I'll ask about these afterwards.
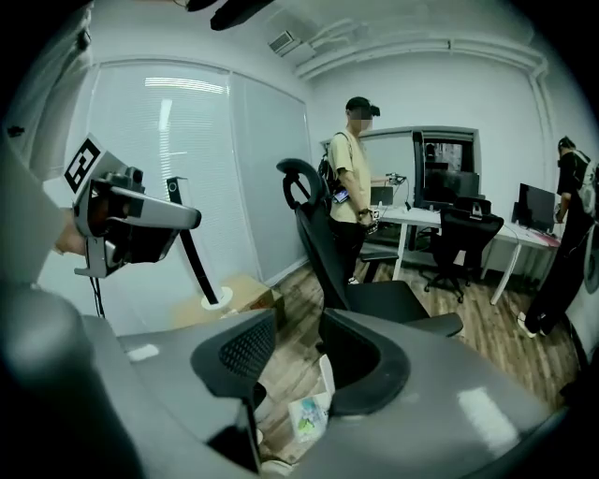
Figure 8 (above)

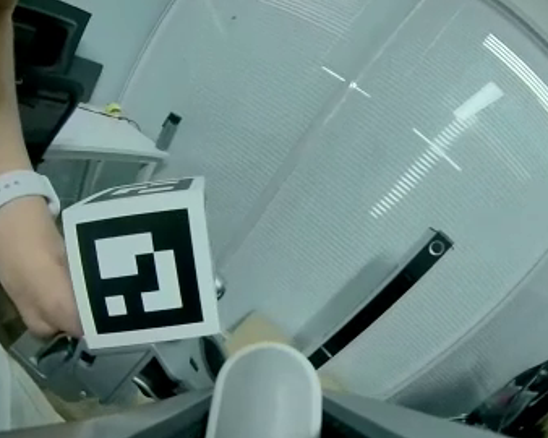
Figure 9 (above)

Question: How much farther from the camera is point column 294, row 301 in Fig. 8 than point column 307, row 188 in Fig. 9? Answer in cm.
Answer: 26.4 centimetres

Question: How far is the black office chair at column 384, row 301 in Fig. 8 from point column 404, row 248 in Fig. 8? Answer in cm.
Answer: About 177.5 centimetres

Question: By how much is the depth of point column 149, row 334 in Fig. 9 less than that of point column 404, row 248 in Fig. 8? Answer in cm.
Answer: 188.0 centimetres

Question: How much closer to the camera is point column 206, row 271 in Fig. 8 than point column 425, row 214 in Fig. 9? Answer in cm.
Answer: 19.6 centimetres

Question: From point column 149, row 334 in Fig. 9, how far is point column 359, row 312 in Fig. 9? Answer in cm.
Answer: About 84.1 centimetres

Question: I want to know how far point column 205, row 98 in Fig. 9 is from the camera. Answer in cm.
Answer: About 121.4 centimetres

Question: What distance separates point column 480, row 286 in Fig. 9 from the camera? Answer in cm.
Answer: About 92.4 centimetres

